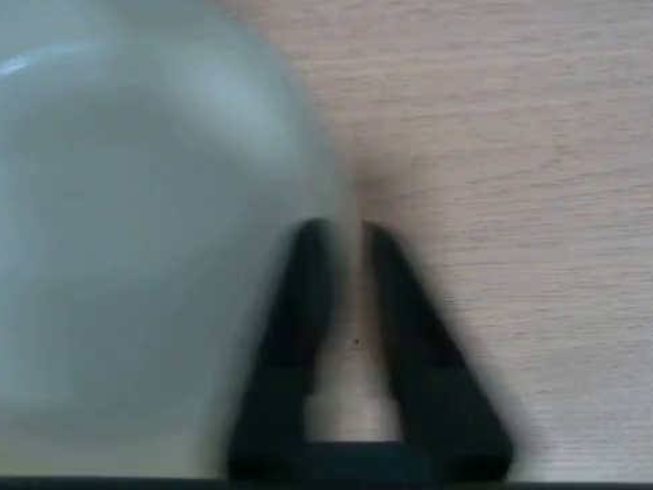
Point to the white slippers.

Not in frame.

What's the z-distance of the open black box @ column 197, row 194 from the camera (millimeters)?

Open black box not found.

Find the small bowl. Give the pixel, then the depth in millimeters.

column 82, row 232, 137 mm

